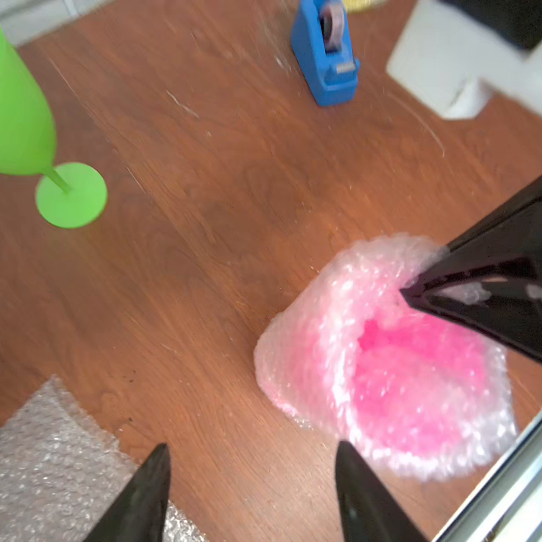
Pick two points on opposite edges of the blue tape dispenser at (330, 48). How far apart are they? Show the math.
Physical size ≈ 6.6 cm
Edges: (297, 58), (351, 43)
Size in pixels = √((351 − 297)² + (58 − 43)²) = 56 px
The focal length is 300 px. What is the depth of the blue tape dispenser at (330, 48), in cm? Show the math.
Depth = focal length × physical size ÷ size in pixels = 300 × 6.6 ÷ 56 = 35.4 cm
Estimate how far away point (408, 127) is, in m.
0.392
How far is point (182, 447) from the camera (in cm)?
29.3
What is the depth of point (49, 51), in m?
0.386
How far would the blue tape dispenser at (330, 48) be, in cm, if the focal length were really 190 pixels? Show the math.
Depth = focal length × physical size ÷ size in pixels = 190 × 6.6 ÷ 56 = 22.4 cm
